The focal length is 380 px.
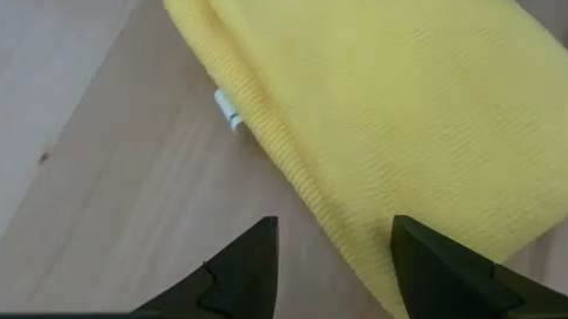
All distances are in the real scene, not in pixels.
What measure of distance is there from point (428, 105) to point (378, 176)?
0.095 ft

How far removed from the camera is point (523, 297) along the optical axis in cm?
5.9

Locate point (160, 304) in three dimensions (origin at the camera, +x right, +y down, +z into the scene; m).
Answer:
(-0.020, 0.023, 0.061)

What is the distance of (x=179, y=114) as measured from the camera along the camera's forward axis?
0.527ft

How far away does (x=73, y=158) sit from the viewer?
0.160 meters

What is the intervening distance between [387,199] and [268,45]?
2.62 inches

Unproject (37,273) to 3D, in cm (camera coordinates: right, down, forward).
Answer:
(-9.1, 4.2, 14.4)

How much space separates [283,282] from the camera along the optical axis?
0.426ft

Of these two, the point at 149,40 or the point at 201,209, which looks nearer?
the point at 201,209

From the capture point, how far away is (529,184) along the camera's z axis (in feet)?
0.353

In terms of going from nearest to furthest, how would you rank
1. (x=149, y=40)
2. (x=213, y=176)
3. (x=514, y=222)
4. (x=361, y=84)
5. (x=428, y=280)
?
1. (x=428, y=280)
2. (x=514, y=222)
3. (x=361, y=84)
4. (x=213, y=176)
5. (x=149, y=40)

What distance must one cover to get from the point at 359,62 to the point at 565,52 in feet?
0.218

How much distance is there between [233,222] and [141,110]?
6.4cm

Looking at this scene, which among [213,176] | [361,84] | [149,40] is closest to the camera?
[361,84]

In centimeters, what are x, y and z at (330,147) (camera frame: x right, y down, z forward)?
(1.5, -0.4, 12.1)

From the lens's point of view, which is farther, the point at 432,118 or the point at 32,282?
the point at 32,282

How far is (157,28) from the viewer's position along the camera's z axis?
7.04 inches

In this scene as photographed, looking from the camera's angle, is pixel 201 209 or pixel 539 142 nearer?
pixel 539 142

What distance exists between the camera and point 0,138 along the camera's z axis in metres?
0.169

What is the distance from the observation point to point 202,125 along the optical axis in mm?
157

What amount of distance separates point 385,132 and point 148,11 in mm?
130

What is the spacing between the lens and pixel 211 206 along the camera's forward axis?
0.144 metres

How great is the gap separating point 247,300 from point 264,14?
0.343 ft
